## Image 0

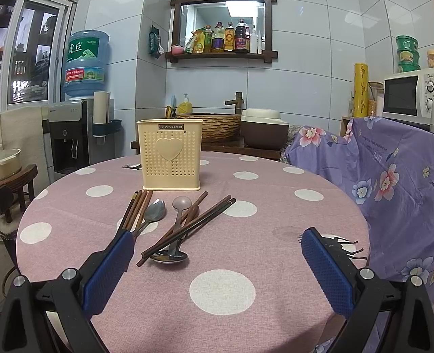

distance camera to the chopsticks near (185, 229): 295 mm
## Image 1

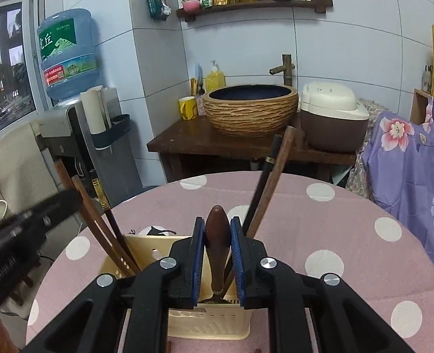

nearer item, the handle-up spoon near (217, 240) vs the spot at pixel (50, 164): the handle-up spoon near (217, 240)
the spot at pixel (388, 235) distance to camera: 297 mm
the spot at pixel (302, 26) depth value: 730 mm
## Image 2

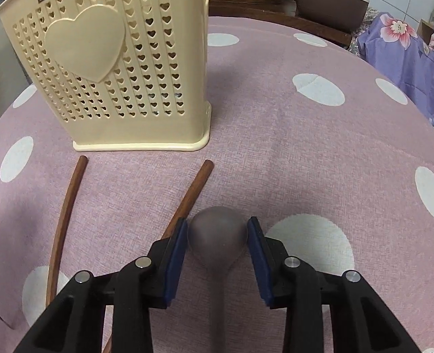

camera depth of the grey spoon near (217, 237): 112 mm
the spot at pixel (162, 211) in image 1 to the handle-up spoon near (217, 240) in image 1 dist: 367 mm
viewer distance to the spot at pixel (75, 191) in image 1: 122 mm
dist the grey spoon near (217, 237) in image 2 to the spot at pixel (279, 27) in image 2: 433 mm
